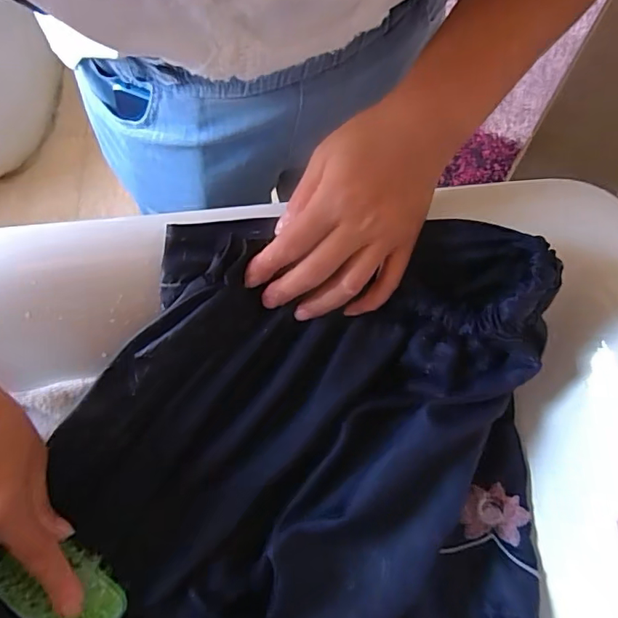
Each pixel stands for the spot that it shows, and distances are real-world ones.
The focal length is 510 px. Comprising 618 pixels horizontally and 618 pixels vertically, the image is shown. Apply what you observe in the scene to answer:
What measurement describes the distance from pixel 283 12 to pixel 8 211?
1.265 m

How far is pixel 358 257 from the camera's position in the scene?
305 mm

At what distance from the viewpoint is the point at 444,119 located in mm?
292

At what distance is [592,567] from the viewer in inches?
13.19

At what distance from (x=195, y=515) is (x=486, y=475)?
19.7 centimetres

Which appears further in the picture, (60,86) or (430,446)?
(60,86)

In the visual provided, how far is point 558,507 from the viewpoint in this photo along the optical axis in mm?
347

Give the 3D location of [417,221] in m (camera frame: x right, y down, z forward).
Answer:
(0.068, -0.056, 0.317)

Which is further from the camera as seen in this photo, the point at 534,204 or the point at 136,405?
the point at 534,204

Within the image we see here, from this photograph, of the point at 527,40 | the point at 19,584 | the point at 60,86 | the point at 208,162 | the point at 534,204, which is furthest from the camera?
the point at 60,86

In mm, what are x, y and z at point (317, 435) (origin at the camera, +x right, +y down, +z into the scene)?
(6, 83, 347)

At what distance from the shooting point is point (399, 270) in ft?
1.052

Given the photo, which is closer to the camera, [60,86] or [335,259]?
[335,259]

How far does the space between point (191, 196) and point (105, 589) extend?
31.6 centimetres

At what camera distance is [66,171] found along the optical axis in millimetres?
1281

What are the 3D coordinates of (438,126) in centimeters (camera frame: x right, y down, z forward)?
(7.6, -10.8, 29.3)

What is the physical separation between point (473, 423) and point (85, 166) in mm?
1251

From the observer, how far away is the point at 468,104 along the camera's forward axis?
0.292m

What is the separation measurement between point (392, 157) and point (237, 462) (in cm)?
21.8

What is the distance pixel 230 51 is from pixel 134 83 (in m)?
0.155

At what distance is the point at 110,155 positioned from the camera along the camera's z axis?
47.3 centimetres

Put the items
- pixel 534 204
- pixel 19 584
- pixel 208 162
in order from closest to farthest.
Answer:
pixel 19 584 → pixel 534 204 → pixel 208 162

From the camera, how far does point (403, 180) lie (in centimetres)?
29.8
